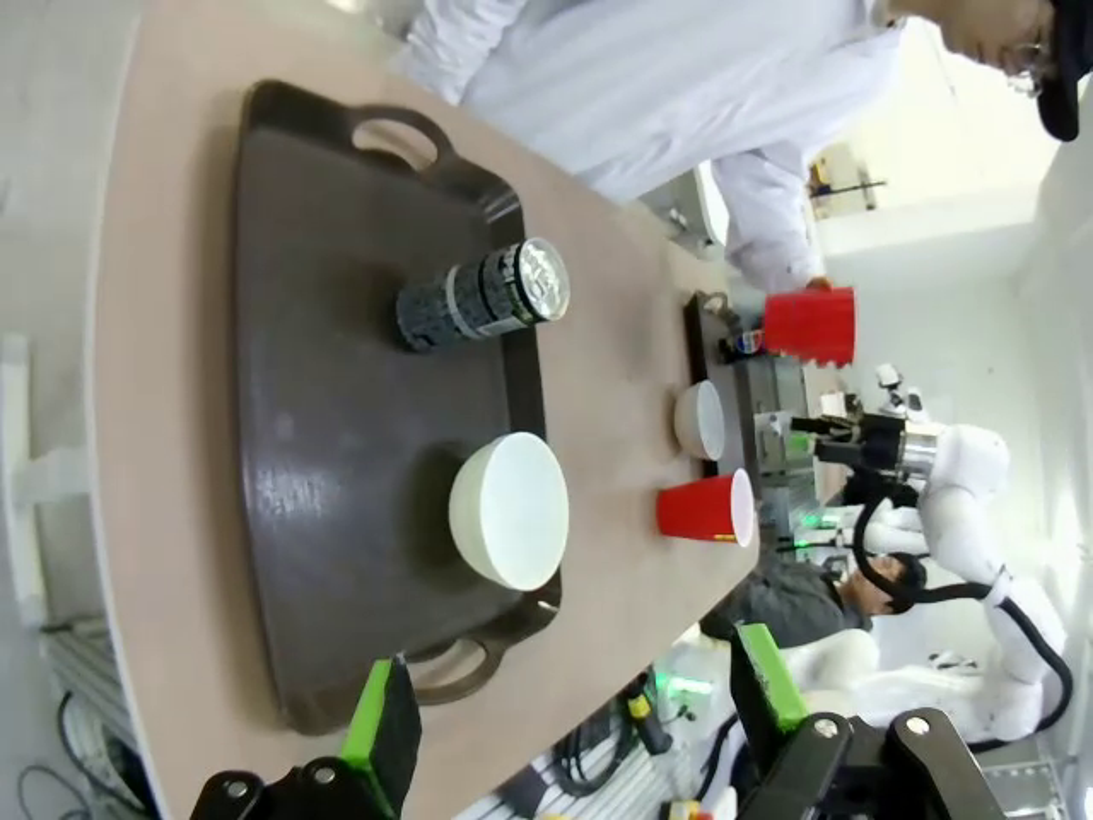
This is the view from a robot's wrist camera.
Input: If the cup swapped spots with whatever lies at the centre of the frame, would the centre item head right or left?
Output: right
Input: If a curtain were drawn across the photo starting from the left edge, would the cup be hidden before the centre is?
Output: no
